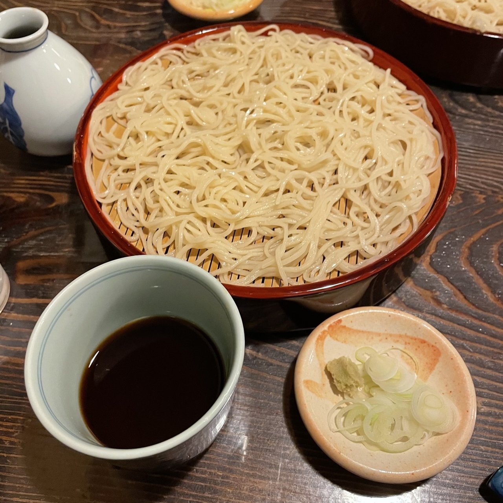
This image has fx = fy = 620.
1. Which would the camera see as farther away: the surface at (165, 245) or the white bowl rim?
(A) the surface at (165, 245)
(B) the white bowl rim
A
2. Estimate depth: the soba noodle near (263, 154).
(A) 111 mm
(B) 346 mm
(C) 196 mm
B
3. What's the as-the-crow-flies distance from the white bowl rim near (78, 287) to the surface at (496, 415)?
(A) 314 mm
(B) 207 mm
B
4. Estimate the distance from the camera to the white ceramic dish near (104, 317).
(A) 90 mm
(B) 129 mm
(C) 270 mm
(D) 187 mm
C
